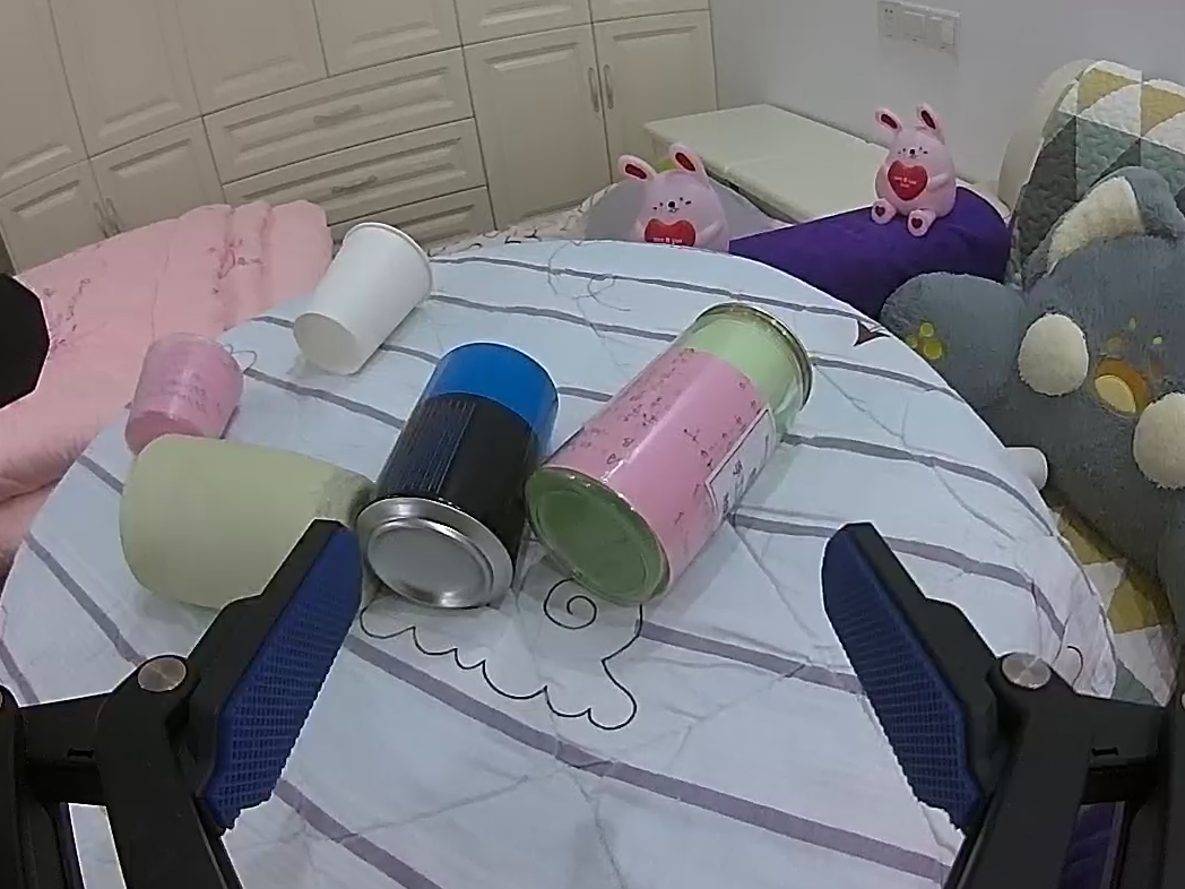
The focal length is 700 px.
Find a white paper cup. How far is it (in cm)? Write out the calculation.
Location: (379, 276)
Edge pixels: (324, 370), (406, 234)
Size in the image = √((406 − 324)² + (370 − 234)²) = 159 px
Real size ≈ 10.5 cm
Depth = focal length × real size / size in the image = 700 × 10.5 / 159 = 46.2 cm
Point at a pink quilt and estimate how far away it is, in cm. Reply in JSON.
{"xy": [96, 292], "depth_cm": 108.1}
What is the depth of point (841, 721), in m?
0.20
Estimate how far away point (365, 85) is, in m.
1.81
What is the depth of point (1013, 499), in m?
0.28
